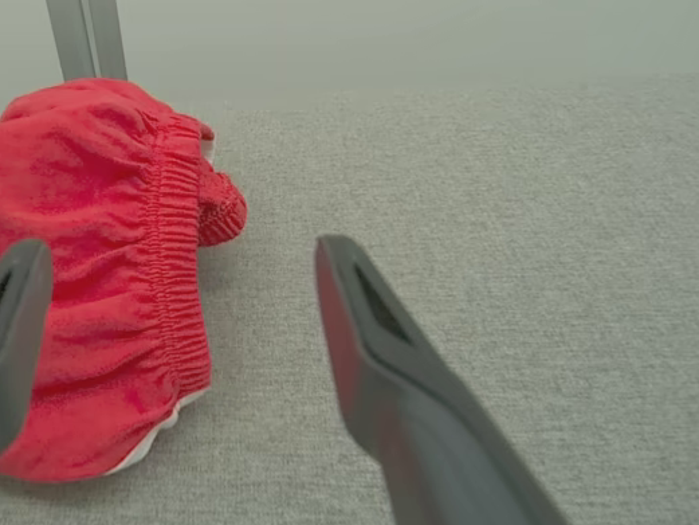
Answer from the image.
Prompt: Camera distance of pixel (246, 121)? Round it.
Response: I'd estimate 41 cm.

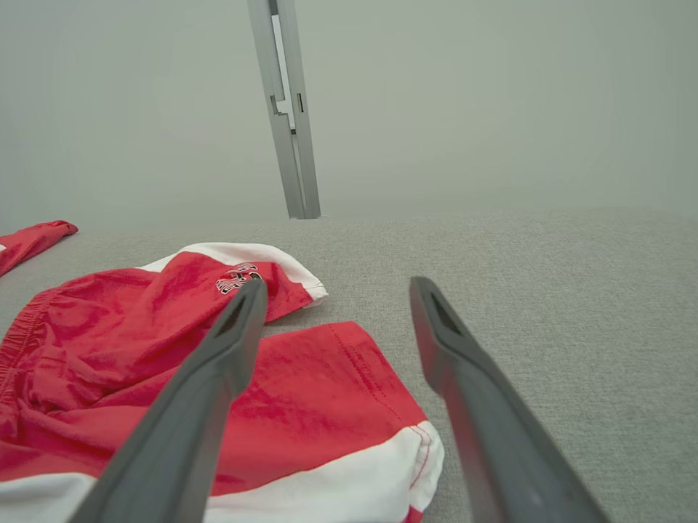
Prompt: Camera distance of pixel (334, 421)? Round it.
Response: I'd estimate 20 cm.

